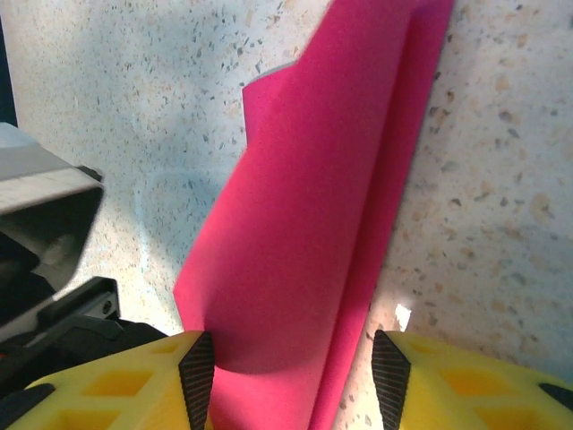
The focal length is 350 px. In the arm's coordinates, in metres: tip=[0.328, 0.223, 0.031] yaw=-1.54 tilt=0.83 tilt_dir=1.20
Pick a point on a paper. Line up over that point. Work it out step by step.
Paper: at (279, 273)
Going straight down, the gripper lands at: (298, 345)
Error right in the image ≈ -0.001 m
Error up in the image ≈ 0.021 m
Image right, in the arm's axes = (cos(yaw), sin(yaw)) = (cos(-1.54), sin(-1.54)) = (0.031, -1.000)
Image up, in the arm's axes = (-sin(yaw), cos(yaw)) = (1.000, 0.031)
Move = error right * image right + error up * image up = -0.001 * (0.031, -1.000) + 0.021 * (1.000, 0.031) = (0.021, 0.002) m
Goal = tip + move = (0.328, 0.223) + (0.021, 0.002) = (0.349, 0.225) m
Length of the move = sqrt(0.021^2 + 0.002^2) = 0.021 m
Lined up already (within 0.02 m)? 0.021 >= 0.02, so no
